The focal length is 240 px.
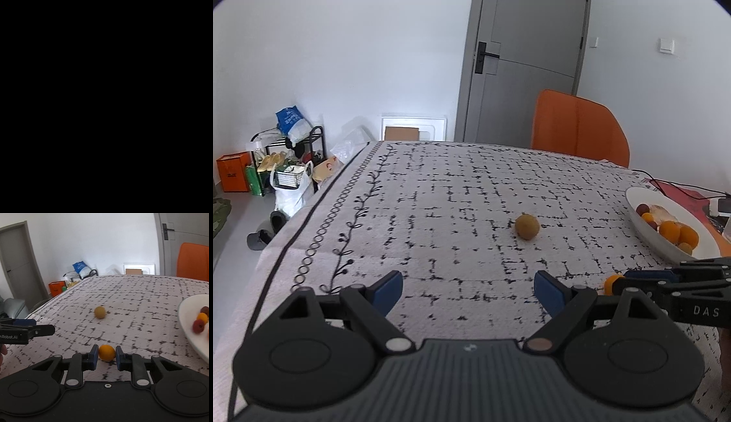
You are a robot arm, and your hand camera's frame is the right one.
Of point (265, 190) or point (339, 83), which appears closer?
point (339, 83)

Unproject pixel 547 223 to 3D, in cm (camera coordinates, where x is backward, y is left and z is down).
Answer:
(-28.5, -9.5, 0.8)

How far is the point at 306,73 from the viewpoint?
1200 millimetres

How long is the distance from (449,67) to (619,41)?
1136 millimetres

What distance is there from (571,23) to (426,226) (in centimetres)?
189.0

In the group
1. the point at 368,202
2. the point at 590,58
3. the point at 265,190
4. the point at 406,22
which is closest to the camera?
the point at 368,202

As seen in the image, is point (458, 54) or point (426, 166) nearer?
point (426, 166)

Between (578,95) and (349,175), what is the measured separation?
176.1cm

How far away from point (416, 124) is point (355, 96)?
503 mm

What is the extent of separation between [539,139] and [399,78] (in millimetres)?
1188

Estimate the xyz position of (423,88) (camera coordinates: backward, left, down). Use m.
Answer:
(-1.443, 0.311, -0.857)

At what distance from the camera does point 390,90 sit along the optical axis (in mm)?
1413

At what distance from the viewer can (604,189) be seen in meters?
0.398

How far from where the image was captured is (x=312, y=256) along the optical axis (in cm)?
18.6

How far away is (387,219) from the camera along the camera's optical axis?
24.6 centimetres

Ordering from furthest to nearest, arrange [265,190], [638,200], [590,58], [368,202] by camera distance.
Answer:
1. [265,190]
2. [590,58]
3. [638,200]
4. [368,202]

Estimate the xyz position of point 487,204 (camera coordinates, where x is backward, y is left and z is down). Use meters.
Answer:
(-0.296, -0.022, -0.016)

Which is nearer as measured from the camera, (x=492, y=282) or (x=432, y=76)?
(x=492, y=282)

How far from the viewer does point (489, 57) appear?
4.438 ft

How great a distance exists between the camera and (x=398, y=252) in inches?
8.28

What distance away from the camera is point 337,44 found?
1.144m

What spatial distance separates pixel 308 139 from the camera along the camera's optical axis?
1350 millimetres

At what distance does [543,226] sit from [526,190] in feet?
0.251
